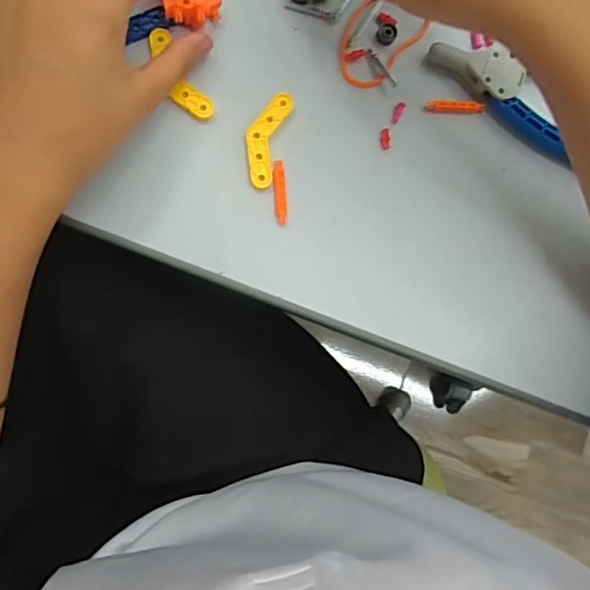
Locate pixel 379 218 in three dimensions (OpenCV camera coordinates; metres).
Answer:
(0.051, -0.048, 0.347)

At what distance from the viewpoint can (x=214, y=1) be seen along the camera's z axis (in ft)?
1.074

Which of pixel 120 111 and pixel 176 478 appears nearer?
pixel 120 111

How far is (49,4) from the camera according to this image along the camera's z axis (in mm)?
249

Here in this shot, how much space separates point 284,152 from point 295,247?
57 millimetres

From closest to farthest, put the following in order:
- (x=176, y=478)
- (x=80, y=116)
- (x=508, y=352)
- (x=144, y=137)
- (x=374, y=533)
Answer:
1. (x=80, y=116)
2. (x=374, y=533)
3. (x=144, y=137)
4. (x=508, y=352)
5. (x=176, y=478)

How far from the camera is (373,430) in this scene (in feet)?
1.643

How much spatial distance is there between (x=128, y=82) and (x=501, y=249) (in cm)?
24.0

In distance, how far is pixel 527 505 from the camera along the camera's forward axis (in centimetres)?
102.7

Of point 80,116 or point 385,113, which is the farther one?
point 385,113

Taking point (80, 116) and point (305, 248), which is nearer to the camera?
point (80, 116)

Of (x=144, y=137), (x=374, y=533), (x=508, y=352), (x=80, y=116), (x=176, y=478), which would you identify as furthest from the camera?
(x=176, y=478)

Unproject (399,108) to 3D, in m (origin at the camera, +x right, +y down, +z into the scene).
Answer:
(0.064, -0.116, 0.348)

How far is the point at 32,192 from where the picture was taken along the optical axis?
0.263m

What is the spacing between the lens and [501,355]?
358mm

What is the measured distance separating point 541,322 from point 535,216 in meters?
0.066

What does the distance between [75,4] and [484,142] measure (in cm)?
24.4

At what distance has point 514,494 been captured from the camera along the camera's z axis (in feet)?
3.366

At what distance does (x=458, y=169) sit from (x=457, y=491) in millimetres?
804

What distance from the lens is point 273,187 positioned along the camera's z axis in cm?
33.6

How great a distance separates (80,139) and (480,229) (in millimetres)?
239

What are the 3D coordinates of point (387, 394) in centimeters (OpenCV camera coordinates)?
(16.1, 17.1, 99.9)

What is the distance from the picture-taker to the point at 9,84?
0.852 feet
